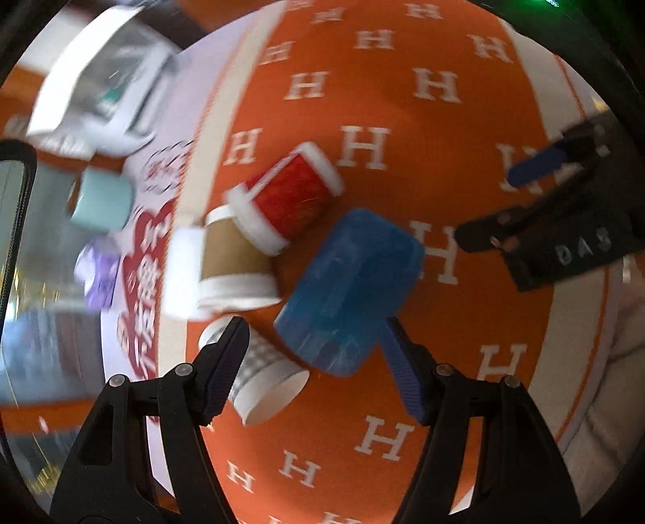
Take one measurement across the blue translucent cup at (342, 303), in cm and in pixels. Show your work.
Actual size ~ 11.3 cm
Edge pixels: (305, 361), (394, 225)
Size in pixels = sqrt((394 - 305)**2 + (361 - 225)**2) = 163 px
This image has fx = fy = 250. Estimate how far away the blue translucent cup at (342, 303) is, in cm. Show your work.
Distance = focal length * actual size / size in pixels = 250 * 11.3 / 163 = 17.3 cm
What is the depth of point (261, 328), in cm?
24.4
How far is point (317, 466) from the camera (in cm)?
20.2
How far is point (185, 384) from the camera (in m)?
0.071
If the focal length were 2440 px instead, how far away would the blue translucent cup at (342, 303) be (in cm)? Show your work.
Distance = focal length * actual size / size in pixels = 2440 * 11.3 / 163 = 169.2 cm
